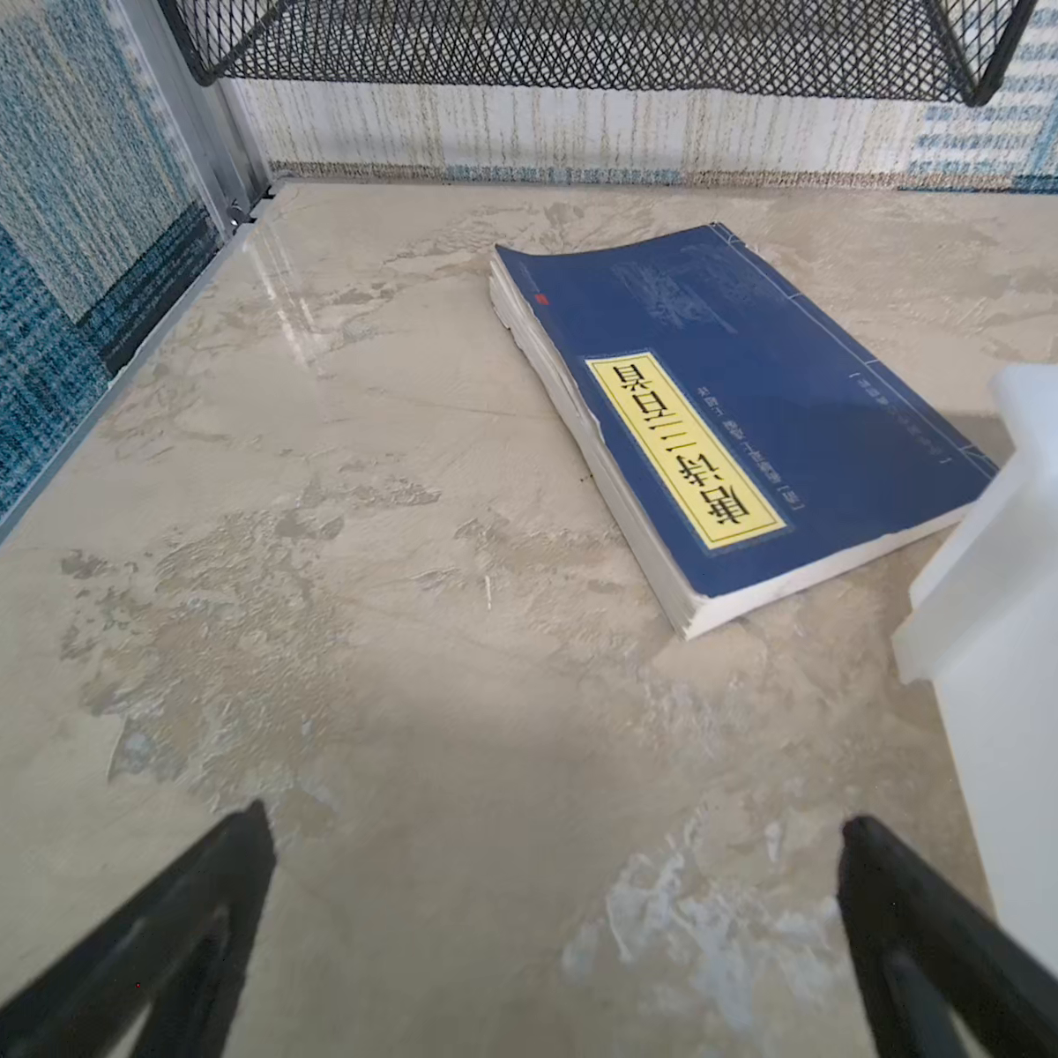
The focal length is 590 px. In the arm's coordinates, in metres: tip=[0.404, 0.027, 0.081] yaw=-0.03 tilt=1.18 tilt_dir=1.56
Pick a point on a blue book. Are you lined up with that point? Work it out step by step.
Blue book: pixel (770, 457)
Spot straight below the gripper: (565, 924)
Gap right in the picture ≈ 0.072 m
Gap up in the picture ≈ 0.124 m
Picture right, in the arm's axes = (cos(yaw), sin(yaw)) = (cos(-0.03), sin(-0.03)) = (1.000, -0.030)
Picture up, in the arm's axes = (-sin(yaw), cos(yaw)) = (0.030, 1.000)
Move = gap right * picture right + gap up * picture up = 0.072 * (1.000, -0.030) + 0.124 * (0.030, 1.000) = (0.076, 0.122) m
Target = tip + move = (0.404, 0.027) + (0.076, 0.122) = (0.480, 0.149) m
Distance to move = sqrt(0.076^2 + 0.122^2) = 0.144 m
Lined up (within 0.02 m)? 0.144 >= 0.02, so no
